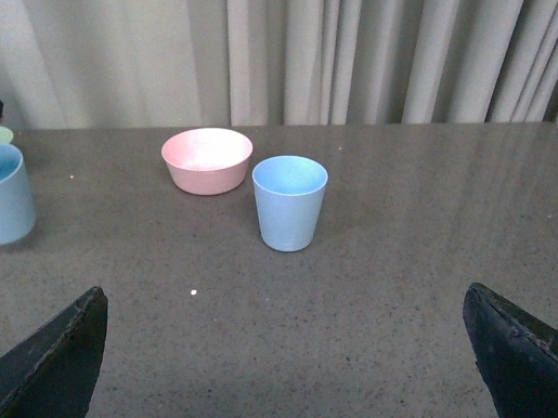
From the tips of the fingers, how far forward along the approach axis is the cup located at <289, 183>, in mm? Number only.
353
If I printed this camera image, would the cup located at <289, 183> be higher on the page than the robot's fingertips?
yes
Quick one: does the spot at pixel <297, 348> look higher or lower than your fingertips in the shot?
lower
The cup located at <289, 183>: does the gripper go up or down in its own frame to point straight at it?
down
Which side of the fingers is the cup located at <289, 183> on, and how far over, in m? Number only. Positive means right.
0.037
